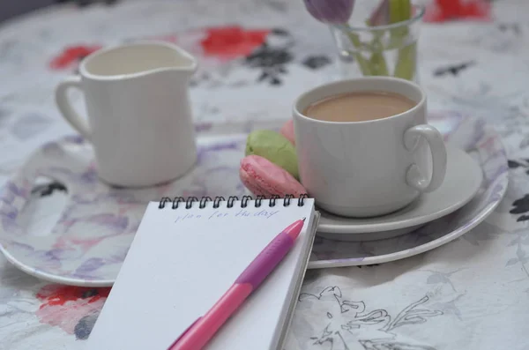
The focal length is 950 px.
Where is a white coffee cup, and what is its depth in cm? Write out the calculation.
Position in the image: (368, 152)
Opposite edges: (297, 149), (445, 156)
Apparent size = √((445 - 297)² + (156 - 149)²) = 148 px
True size ≈ 9.4 cm
Distance = focal length · true size / apparent size = 950 · 9.4 / 148 = 60.3 cm
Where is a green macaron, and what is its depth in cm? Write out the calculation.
Position in the image: (273, 149)
Opposite edges: (249, 134), (297, 166)
Apparent size = √((297 - 249)² + (166 - 134)²) = 58 px
True size ≈ 3.9 cm
Distance = focal length · true size / apparent size = 950 · 3.9 / 58 = 63.9 cm
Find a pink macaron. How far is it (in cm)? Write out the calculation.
Position in the image: (268, 178)
Opposite edges: (241, 167), (305, 193)
Apparent size = √((305 - 241)² + (193 - 167)²) = 69 px
True size ≈ 4.5 cm
Distance = focal length · true size / apparent size = 950 · 4.5 / 69 = 62.0 cm
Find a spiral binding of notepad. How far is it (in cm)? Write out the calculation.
Position in the image: (230, 201)
Opposite edges: (160, 203), (308, 196)
Apparent size = √((308 - 160)² + (203 - 196)²) = 148 px
True size ≈ 9.5 cm
Distance = focal length · true size / apparent size = 950 · 9.5 / 148 = 61.0 cm
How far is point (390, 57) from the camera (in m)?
0.71
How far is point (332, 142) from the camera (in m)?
0.60
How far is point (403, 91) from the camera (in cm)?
63.6
